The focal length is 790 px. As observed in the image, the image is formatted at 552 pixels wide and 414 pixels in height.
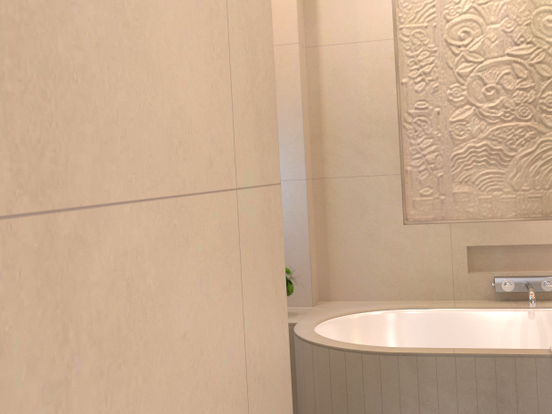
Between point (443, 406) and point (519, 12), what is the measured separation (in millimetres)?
1882

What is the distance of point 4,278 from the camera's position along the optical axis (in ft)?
1.21

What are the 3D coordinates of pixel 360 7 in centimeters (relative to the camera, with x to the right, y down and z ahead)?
(40, -95, 377)

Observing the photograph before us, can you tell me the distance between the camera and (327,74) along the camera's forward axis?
383 cm

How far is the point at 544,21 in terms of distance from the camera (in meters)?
3.63

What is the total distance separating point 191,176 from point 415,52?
3.28 meters

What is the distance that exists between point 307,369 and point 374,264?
3.02 ft

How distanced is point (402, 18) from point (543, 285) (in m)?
1.38

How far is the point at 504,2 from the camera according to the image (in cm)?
366

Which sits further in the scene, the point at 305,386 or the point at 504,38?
the point at 504,38

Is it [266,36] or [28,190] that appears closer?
[28,190]

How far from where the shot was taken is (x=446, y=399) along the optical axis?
2741 millimetres

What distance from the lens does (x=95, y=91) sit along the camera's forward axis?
1.55 feet

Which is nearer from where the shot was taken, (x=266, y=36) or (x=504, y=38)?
(x=266, y=36)

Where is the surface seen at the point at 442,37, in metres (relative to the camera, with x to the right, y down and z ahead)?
(0.78, -0.79, 3.73)

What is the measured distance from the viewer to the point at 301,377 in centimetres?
311

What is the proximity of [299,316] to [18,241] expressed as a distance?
3189 mm

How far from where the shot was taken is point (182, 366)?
1.98 feet

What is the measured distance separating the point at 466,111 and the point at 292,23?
2.99ft

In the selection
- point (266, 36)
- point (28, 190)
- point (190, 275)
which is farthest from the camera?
point (266, 36)

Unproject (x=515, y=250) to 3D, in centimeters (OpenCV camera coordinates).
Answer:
(110, 20, 372)

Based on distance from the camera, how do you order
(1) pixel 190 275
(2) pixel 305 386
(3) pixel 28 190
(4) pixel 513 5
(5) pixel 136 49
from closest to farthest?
(3) pixel 28 190
(5) pixel 136 49
(1) pixel 190 275
(2) pixel 305 386
(4) pixel 513 5

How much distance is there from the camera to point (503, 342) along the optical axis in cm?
352
